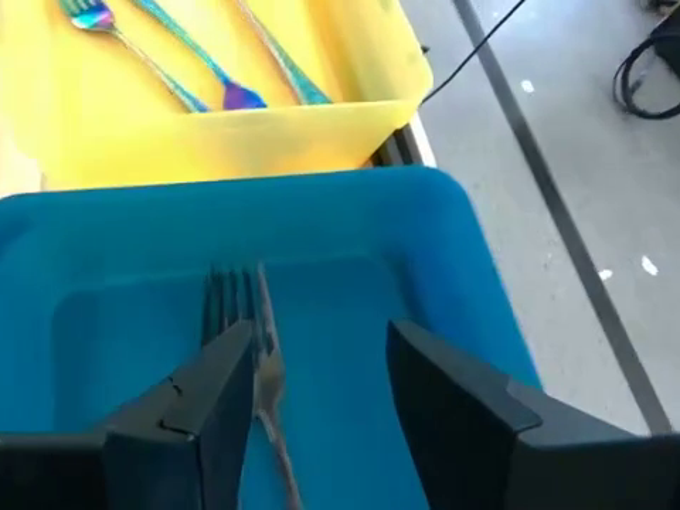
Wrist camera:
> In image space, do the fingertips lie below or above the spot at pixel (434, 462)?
above
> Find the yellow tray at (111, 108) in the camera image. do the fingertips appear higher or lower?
lower
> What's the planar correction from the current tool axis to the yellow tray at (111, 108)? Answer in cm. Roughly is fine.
left 11 / up 4
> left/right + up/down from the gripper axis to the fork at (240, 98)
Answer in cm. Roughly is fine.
left 4 / up 5
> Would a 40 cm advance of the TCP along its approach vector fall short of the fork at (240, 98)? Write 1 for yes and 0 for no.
0
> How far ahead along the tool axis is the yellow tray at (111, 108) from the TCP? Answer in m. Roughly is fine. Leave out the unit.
0.17
